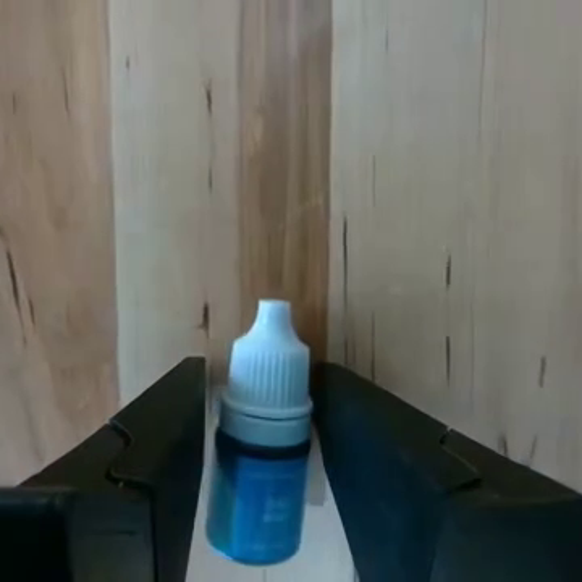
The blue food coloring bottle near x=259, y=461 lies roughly 1 in from the fingertips.
